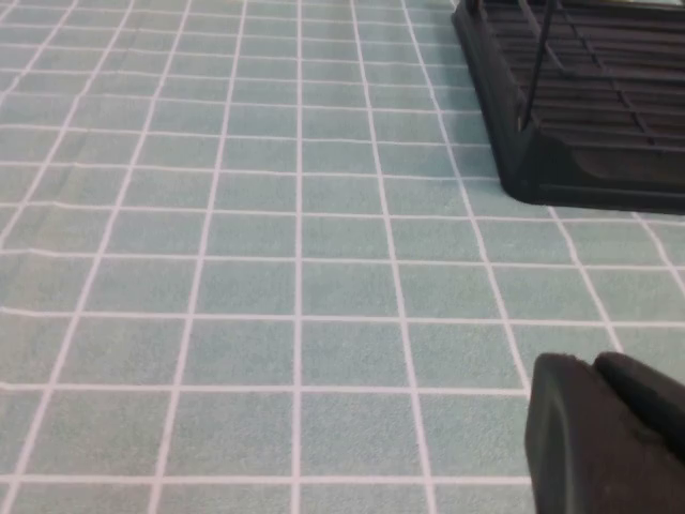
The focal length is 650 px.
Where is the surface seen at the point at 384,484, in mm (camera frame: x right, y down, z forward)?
(19, 84, 251)

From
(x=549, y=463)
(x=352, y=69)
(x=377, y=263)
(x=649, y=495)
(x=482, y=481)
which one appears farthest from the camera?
(x=352, y=69)

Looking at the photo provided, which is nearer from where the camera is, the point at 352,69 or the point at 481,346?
the point at 481,346

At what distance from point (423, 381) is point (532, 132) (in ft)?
0.576

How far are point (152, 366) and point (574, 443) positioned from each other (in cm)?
23.8

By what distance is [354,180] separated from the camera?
0.417 metres

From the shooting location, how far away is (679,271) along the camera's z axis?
13.76 inches

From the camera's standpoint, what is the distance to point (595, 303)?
33.1 cm

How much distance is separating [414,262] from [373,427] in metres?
0.112

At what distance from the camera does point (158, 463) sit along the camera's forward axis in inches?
10.09

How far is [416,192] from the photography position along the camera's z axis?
16.03 inches

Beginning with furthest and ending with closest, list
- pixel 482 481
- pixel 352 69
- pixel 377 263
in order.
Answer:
pixel 352 69, pixel 377 263, pixel 482 481

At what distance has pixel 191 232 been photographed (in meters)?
0.371

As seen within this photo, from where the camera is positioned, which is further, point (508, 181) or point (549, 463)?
point (508, 181)

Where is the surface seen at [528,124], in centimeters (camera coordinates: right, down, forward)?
(11.4, -8.3, 38.6)

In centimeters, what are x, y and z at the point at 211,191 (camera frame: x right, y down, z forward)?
(-7.7, -4.6, 40.3)

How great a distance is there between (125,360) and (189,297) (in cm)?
4.8

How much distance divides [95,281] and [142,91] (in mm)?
220

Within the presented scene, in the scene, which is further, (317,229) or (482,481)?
(317,229)

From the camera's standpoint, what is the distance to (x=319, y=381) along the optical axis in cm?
28.9

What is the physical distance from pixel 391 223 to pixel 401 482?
17.0 cm

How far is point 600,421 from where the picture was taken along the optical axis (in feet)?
0.300

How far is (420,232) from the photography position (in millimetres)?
375
